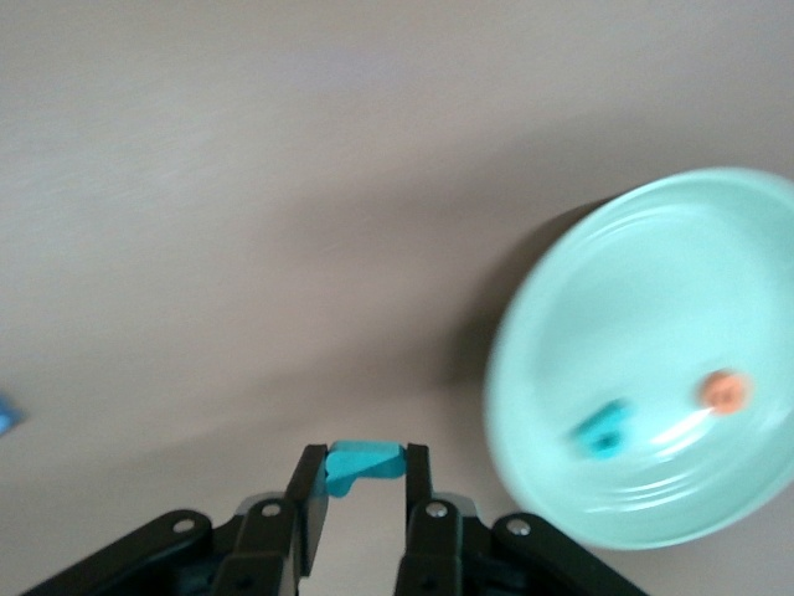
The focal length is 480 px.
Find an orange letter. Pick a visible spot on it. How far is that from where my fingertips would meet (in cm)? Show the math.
Where the fingertips would meet: pixel (368, 474), depth ~ 16.4 cm
Orange letter: pixel (725, 392), depth ~ 26.4 cm
Forward = object depth - fingertip depth = 26.4 - 16.4 = 10.0 cm
Right of the fingertips ~ 19.1 cm
Down from the fingertips ~ -0.8 cm
Distance = sqrt(forward**2 + right**2 + down**2) = sqrt(10.0**2 + 19.1**2 + (-0.8)**2) = 21.6 cm
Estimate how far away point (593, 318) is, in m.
0.244
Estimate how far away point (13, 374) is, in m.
0.217
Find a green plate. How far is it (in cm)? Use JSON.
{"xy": [558, 374], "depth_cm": 24.8}
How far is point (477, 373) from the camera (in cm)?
24.8
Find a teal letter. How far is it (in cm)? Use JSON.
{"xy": [362, 461], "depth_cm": 15.2}
